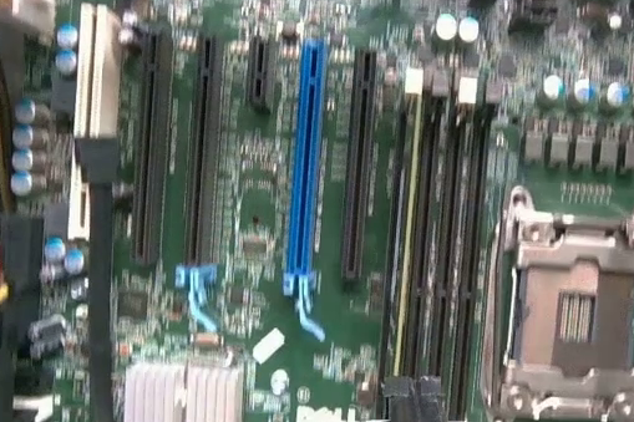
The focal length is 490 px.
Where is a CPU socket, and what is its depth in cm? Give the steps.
Location: (579, 304)
Edge pixels: (574, 419), (586, 216)
Apparent size = sqrt((586 - 574)**2 + (419 - 216)**2) = 203 px
Real size ~ 8.5 cm
Depth = focal length * real size / apparent size = 490 * 8.5 / 203 = 20.5 cm
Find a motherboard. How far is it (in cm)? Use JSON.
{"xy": [258, 237], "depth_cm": 20.0}
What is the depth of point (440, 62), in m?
0.201
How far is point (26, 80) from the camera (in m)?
0.193
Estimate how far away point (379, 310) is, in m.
0.203
